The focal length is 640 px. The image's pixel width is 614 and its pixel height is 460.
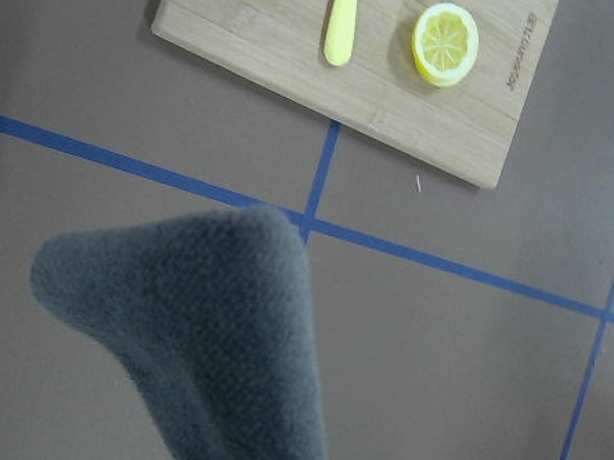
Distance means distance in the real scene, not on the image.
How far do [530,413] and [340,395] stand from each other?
238 millimetres

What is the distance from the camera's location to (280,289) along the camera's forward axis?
12.1 cm

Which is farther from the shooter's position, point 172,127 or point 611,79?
point 611,79

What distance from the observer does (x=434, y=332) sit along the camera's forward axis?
1.922 ft

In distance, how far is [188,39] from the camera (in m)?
0.417

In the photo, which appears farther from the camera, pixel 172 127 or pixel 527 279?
pixel 527 279

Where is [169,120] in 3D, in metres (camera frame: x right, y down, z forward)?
(-0.094, -0.074, 0.432)

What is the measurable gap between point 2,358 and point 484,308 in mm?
419

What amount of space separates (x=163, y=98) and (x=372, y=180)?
186 millimetres

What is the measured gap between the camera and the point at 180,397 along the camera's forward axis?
0.144 m

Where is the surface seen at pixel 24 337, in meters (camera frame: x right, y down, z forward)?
(-0.182, 0.070, 0.401)

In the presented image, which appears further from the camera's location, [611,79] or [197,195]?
[611,79]

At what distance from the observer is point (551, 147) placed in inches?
24.81

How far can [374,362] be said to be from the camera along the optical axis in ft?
1.817

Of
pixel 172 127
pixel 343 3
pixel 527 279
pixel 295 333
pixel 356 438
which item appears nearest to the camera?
pixel 295 333

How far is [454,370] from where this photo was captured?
1.983 feet

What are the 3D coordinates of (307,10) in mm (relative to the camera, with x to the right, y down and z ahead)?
(0, -157, 459)

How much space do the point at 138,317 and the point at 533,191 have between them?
0.552 m

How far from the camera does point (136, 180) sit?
42.6 cm

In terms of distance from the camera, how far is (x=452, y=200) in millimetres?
575

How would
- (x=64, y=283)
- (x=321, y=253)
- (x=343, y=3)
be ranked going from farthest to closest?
(x=321, y=253), (x=343, y=3), (x=64, y=283)

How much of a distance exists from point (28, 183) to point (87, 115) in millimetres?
57

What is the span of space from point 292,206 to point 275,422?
0.370 m
